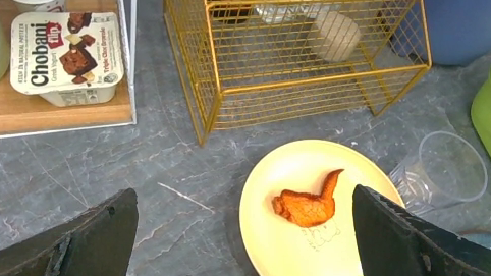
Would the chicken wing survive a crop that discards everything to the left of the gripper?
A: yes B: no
A: yes

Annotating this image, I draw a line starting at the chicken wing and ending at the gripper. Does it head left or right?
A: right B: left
B: left

